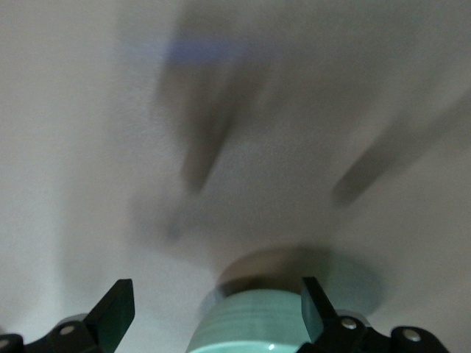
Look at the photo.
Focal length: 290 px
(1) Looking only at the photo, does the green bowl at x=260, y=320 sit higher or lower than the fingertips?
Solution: lower
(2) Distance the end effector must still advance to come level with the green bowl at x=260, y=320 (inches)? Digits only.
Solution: 0.7
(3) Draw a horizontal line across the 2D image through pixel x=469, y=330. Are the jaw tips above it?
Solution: yes
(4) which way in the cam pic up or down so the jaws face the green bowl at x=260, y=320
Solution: down
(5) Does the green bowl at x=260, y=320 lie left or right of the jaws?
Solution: right
